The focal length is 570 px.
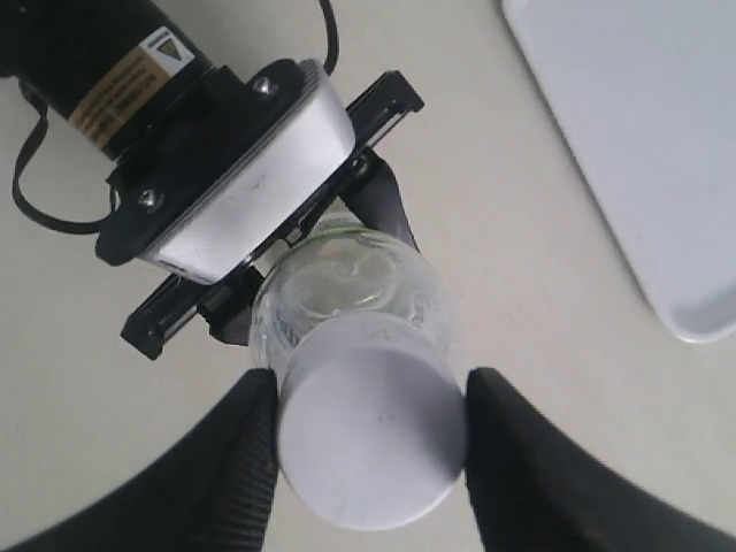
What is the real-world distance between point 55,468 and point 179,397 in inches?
3.01

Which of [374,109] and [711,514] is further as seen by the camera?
[711,514]

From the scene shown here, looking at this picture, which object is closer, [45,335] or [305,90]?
[305,90]

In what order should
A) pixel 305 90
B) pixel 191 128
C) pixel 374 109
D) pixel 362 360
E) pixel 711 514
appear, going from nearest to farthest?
pixel 362 360 < pixel 305 90 < pixel 191 128 < pixel 374 109 < pixel 711 514

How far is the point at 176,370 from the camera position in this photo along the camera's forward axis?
1.045 ft

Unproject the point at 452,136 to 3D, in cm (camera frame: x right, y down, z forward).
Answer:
(4.9, -6.6, 32.5)

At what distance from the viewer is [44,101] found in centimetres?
21.8

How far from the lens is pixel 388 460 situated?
0.280ft

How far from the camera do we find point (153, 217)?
15.9 cm

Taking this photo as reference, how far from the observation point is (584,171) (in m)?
0.330

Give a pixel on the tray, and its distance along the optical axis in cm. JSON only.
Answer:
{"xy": [644, 151], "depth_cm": 33.4}

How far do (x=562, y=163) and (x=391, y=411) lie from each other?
26.7 centimetres

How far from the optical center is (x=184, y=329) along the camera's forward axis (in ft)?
1.043

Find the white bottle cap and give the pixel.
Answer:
(370, 442)

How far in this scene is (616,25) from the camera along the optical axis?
329 mm

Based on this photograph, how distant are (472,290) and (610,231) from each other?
0.089m

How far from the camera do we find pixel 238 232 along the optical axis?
0.537ft

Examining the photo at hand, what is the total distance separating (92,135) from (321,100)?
103mm

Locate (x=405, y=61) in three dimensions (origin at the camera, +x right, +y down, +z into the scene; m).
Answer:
(0.022, -0.107, 0.321)
